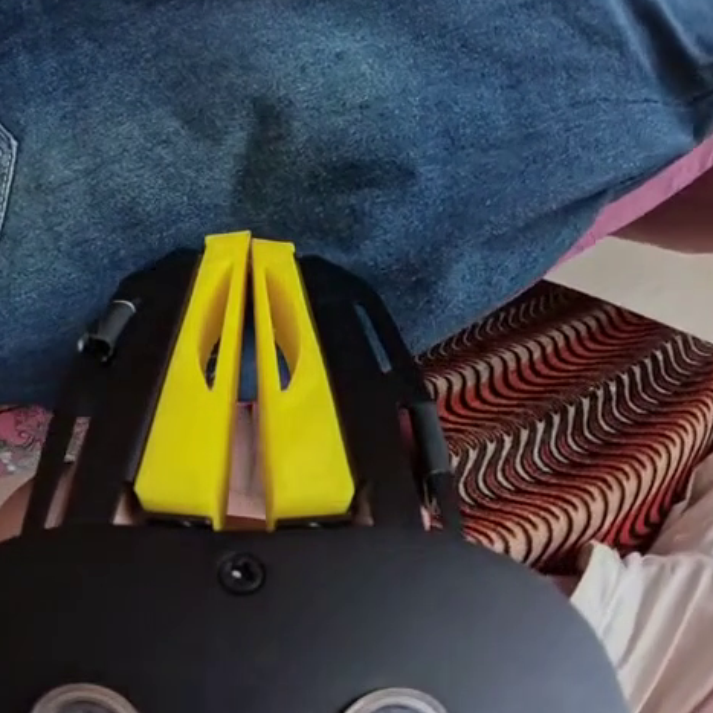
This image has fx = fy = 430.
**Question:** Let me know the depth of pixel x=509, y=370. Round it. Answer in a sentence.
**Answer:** It's roughly 46 cm from the lens.

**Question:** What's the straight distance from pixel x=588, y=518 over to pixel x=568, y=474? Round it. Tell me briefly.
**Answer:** Approximately 4 cm.

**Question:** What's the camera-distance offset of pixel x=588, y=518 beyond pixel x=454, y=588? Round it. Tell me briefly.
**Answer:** About 25 cm.

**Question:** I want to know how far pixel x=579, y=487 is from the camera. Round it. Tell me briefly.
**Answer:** 32 cm from the camera.

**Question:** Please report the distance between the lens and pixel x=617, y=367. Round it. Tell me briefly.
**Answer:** Close to 41 cm.

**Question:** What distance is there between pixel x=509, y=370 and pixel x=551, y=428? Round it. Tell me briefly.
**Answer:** Estimated: 10 cm.

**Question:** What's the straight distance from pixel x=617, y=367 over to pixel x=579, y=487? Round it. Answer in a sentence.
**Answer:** They're about 15 cm apart.

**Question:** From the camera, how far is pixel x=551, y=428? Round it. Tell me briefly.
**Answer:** 38 cm or so.

